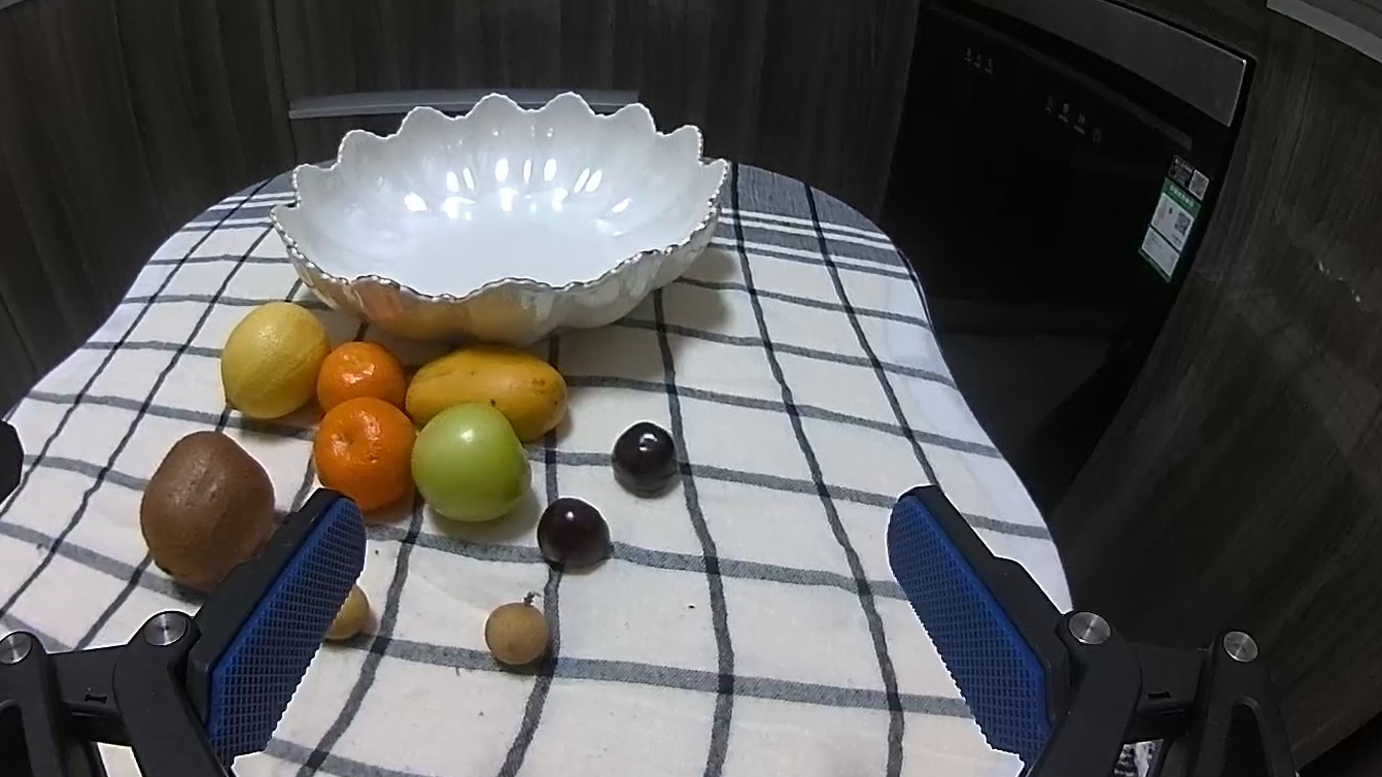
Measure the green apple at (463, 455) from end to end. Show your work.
Real size ≈ 4.6 cm
Opposite edges: (441, 412), (496, 517)
Size in the image = √((496 - 441)² + (517 - 412)²) = 119 px
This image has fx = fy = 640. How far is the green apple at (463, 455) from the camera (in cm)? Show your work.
Depth = focal length × real size / size in the image = 640 × 4.6 / 119 = 24.7 cm
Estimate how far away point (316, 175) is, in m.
0.40
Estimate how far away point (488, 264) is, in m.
0.41
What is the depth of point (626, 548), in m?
0.24
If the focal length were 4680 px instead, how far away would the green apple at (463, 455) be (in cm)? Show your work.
Depth = focal length × real size / size in the image = 4680 × 4.6 / 119 = 180.9 cm
